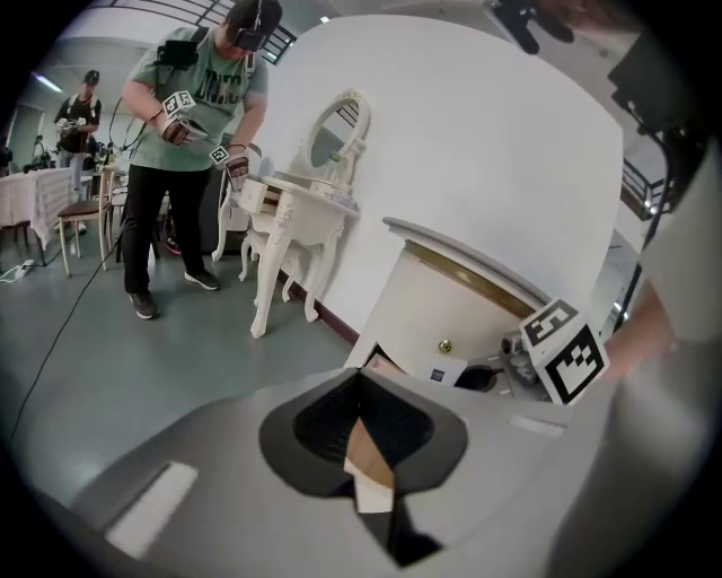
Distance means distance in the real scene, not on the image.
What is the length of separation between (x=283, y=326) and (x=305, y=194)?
77.1 cm

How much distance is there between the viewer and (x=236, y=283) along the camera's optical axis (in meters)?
1.14

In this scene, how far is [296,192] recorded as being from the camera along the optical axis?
598mm

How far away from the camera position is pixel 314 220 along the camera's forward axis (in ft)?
2.51

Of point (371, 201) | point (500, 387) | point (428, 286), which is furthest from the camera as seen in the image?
point (371, 201)

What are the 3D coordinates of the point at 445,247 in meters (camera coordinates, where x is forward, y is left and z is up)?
(0.243, -0.129, 0.064)

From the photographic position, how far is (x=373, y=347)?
45.4 centimetres

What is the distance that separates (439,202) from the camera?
2.436 feet

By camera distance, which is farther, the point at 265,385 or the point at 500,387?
the point at 265,385

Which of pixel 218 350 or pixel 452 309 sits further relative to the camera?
pixel 218 350

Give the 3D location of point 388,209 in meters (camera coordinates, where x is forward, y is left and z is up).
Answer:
(0.878, -0.152, 0.438)

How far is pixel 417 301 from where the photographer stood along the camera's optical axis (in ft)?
1.14

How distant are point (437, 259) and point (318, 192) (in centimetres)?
82.1

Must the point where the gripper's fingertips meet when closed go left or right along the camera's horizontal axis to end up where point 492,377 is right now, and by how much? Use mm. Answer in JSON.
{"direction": "right", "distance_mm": 137}

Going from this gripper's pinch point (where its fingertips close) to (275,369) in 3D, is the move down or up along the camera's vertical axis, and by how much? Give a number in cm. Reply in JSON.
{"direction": "down", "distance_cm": 33.6}

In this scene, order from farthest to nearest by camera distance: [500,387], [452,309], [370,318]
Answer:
1. [370,318]
2. [452,309]
3. [500,387]

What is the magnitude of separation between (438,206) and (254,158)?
1.68 m

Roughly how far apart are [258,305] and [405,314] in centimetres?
77.6

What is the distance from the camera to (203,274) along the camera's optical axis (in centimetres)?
92.3

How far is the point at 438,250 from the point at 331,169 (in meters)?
0.92

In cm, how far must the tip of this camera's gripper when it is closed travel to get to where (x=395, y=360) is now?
29.8

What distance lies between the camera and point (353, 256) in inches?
40.44

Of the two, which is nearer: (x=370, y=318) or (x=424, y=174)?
(x=370, y=318)

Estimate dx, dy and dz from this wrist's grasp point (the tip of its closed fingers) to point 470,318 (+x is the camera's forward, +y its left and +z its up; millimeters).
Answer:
(170, -195, -2)

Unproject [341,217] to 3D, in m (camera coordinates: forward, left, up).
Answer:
(0.884, 0.107, 0.391)

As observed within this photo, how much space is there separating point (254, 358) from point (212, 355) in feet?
0.66

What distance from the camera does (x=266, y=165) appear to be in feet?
4.68
